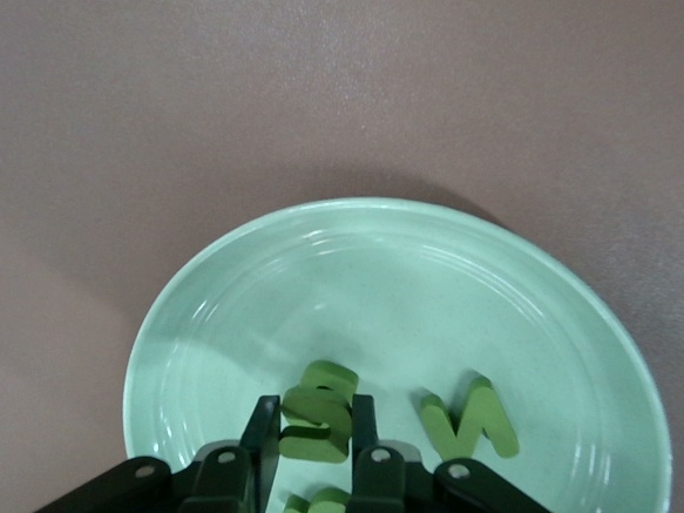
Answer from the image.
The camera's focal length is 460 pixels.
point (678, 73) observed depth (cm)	14.4
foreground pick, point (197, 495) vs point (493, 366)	point (197, 495)
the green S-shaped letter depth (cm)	15.8
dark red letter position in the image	No dark red letter in this image.
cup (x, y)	Not in the image.
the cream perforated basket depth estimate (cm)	Not in frame.
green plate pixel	(350, 233)
